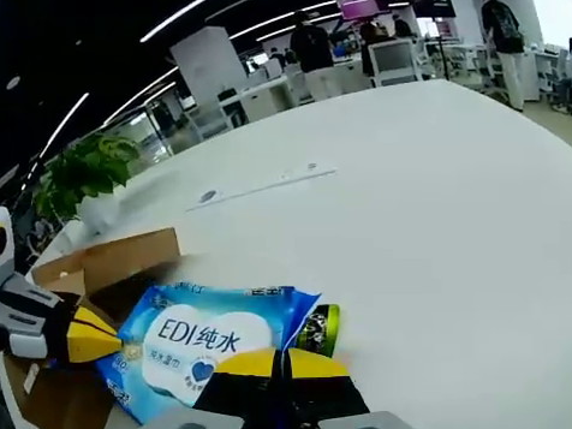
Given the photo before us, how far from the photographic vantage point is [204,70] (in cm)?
464.5

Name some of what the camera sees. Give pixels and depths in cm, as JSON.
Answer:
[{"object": "potted plant", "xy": [88, 173], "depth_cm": 55.2}, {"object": "pack", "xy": [202, 347], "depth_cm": 14.1}, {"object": "tabletop", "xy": [460, 233], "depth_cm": 19.9}, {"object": "box", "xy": [112, 257], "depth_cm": 22.5}]

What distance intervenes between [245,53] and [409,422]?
22.383 feet

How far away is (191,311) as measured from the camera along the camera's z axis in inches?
6.75

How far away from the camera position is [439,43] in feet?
7.967

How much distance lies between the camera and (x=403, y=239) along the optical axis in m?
0.224

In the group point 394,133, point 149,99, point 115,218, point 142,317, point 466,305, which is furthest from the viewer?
point 149,99

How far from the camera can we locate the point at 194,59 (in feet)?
14.764

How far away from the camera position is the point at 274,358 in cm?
9.3

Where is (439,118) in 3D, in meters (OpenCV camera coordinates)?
(0.311, -0.199, 0.423)

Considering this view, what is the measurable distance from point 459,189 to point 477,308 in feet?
0.516

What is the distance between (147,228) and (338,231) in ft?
1.384

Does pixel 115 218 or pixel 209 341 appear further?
pixel 115 218

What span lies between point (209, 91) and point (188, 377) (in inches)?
223.29

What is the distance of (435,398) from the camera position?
10.5 centimetres

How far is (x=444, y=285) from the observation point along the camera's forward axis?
16.7cm

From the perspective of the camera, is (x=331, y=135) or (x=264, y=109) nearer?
(x=331, y=135)

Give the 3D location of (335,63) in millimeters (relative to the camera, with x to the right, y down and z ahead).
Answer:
(583, -1766, 2543)
